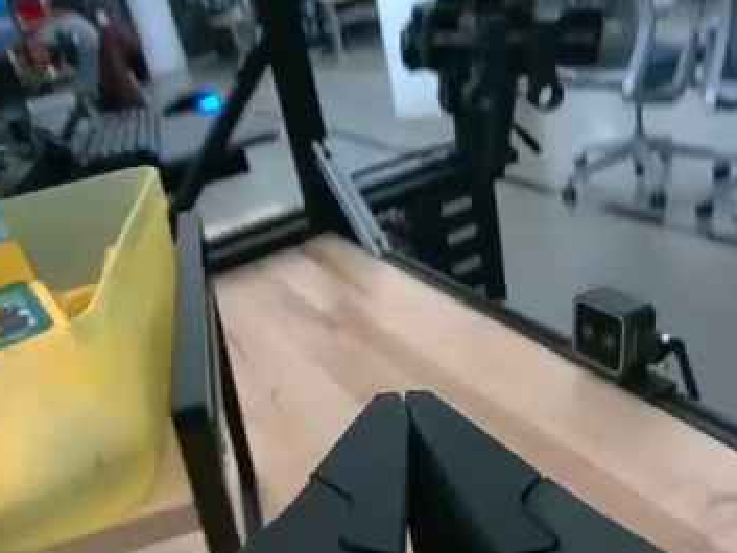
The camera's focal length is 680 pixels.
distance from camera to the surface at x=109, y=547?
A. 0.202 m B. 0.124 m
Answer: A
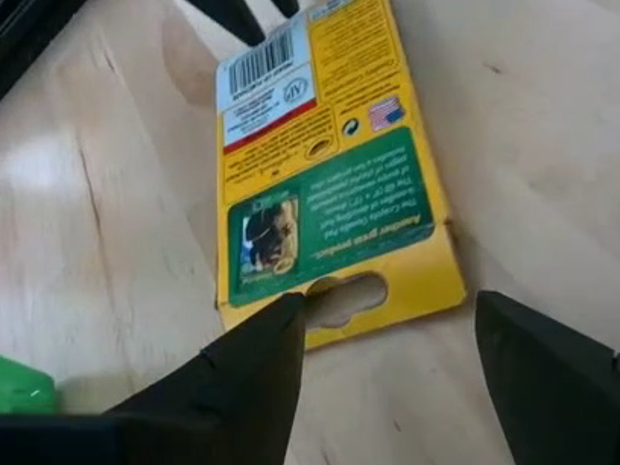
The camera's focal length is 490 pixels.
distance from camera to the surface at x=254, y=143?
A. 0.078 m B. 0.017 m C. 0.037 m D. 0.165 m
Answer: D
